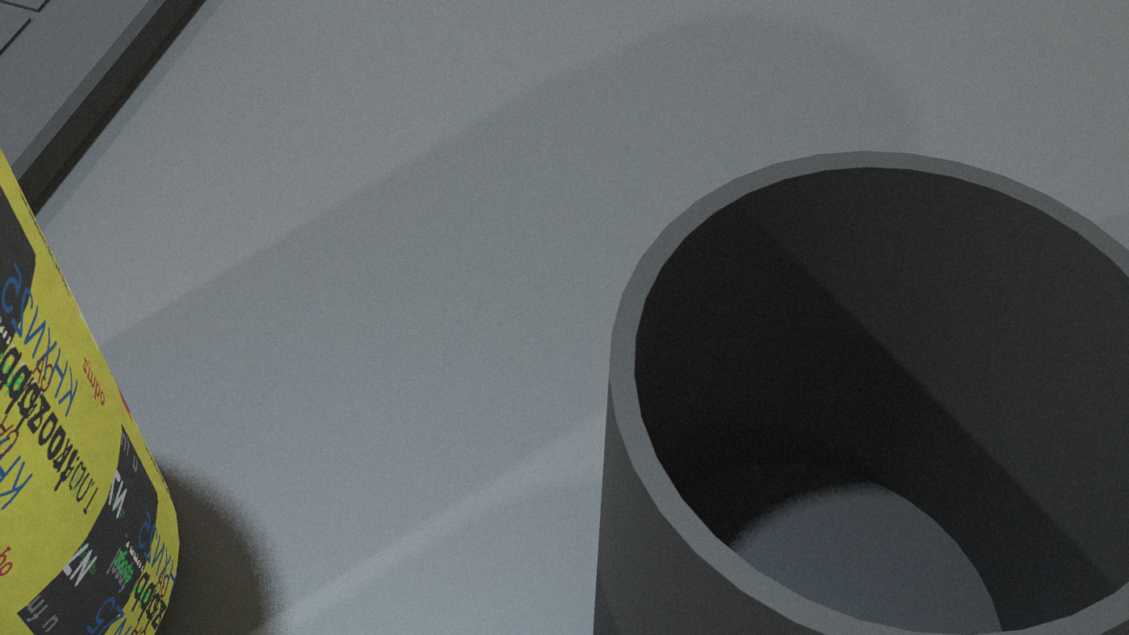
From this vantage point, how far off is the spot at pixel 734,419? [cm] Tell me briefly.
About 22.3 centimetres from the camera.
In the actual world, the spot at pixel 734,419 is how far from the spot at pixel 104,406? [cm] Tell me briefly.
Close to 10.2 centimetres.
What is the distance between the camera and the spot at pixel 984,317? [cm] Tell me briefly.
It's roughly 19.1 centimetres from the lens.
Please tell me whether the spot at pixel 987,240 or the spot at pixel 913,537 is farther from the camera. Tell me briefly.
The spot at pixel 913,537 is the farther one.
